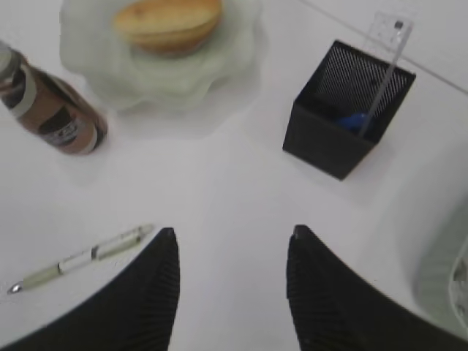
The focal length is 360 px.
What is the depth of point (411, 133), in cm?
38.1
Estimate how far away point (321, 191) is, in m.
0.37
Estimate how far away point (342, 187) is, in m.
0.37
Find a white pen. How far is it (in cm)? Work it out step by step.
Position in the image: (119, 244)
Endpoints: (8, 290), (154, 229)
Span in the image = √((154 - 8)² + (290 - 229)²) = 158 px
Actual span ≈ 15.4 cm
Depth = focal length × actual span / span in the image = 360 × 15.4 / 158 = 35.1 cm
